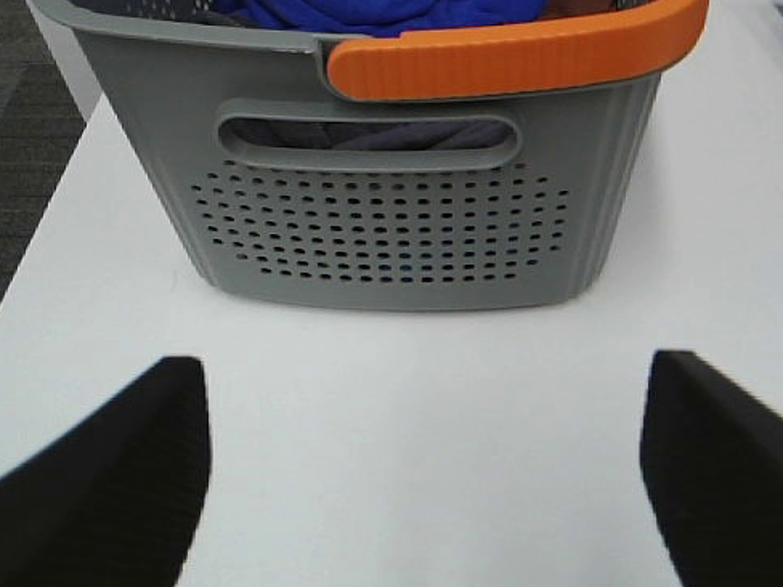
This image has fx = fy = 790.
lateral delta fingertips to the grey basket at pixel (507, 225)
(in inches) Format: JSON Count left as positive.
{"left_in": -1.6}
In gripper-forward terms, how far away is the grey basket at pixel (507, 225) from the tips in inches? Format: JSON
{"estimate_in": 9.0}
